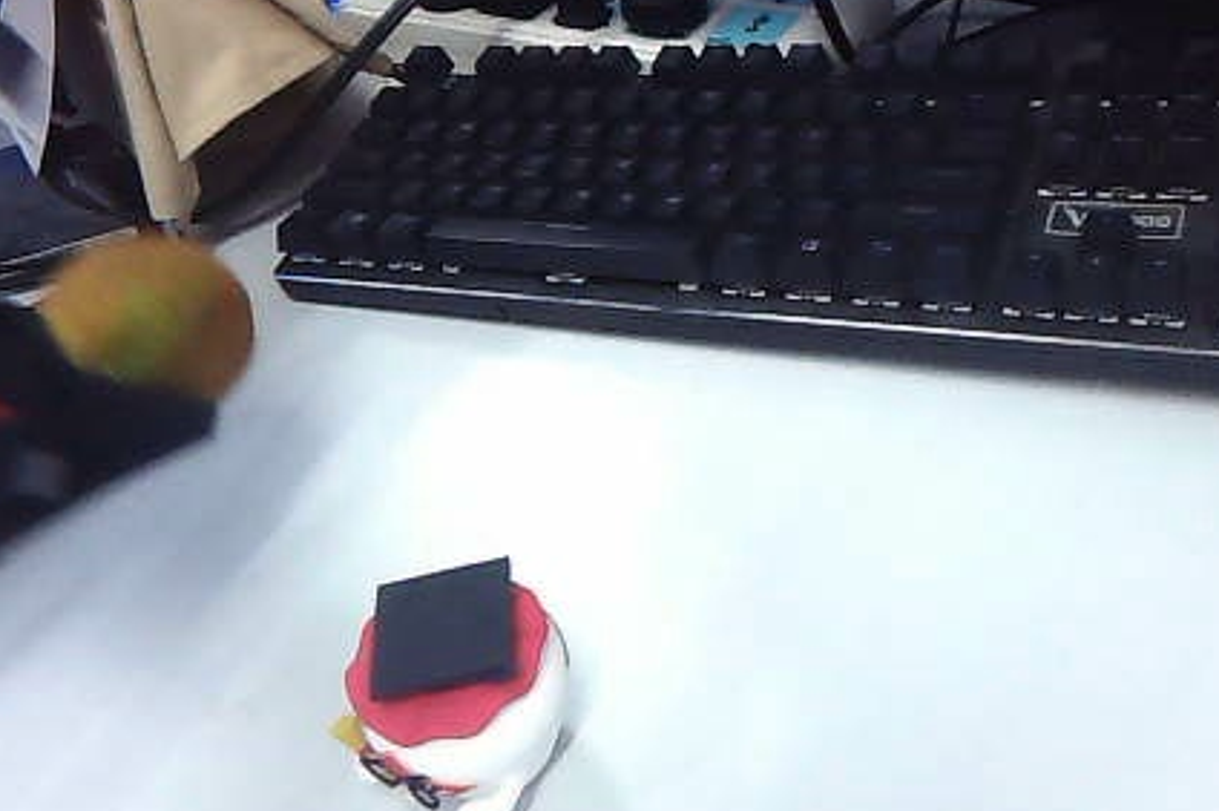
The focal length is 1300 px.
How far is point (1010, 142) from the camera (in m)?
0.452
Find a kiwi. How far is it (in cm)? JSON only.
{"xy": [156, 317], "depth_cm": 35.6}
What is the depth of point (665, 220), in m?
0.467
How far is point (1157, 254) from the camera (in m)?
0.409
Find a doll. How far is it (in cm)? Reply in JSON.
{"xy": [455, 694], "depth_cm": 31.8}
